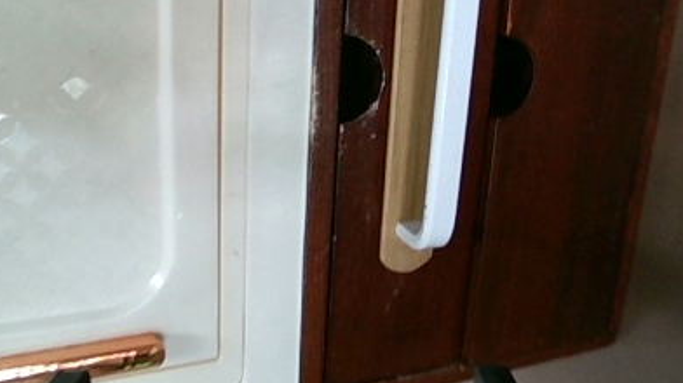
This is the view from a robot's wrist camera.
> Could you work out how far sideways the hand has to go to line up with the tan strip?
My estimate is 2.0 inches to the right.
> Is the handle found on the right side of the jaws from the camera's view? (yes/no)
Yes.
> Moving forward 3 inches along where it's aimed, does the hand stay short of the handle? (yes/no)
Yes.
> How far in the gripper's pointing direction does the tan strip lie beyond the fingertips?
The tan strip is 6.1 inches ahead.
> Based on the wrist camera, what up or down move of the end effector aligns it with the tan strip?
Nudge it 2.5 inches up.
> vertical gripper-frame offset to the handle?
About 2.5 inches up.
